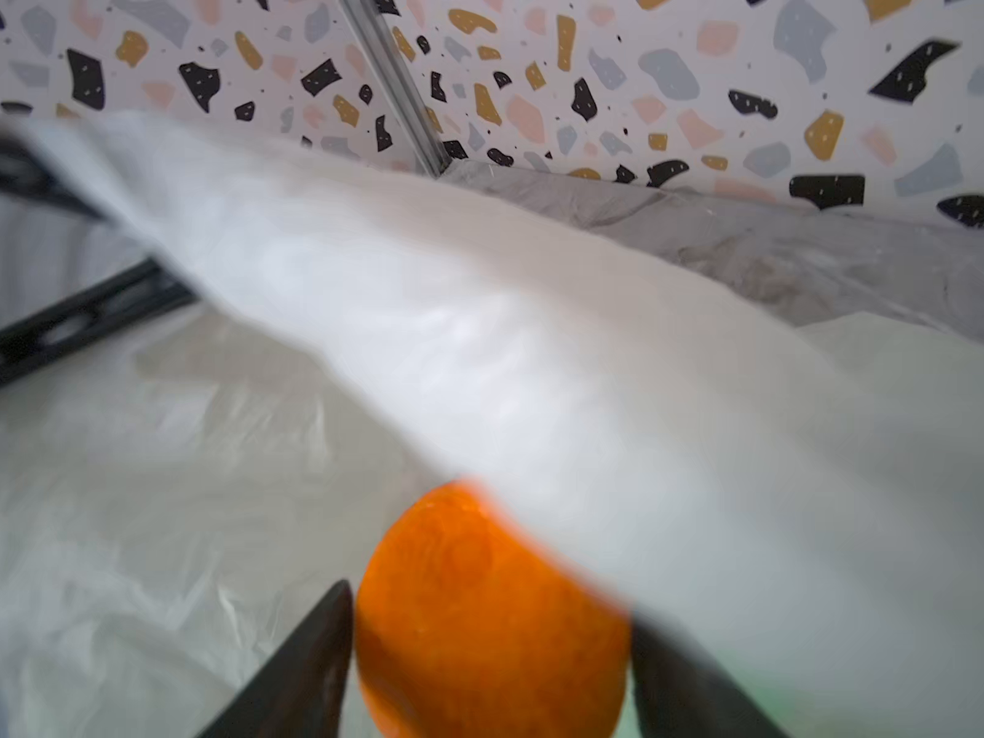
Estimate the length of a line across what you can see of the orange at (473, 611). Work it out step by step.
True size ≈ 5.0 cm
Edges: (355, 611), (620, 611)
Size in the image = 620 − 355 = 265 px
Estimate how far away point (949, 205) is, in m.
0.325
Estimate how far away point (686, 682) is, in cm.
6.7
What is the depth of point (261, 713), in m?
0.061
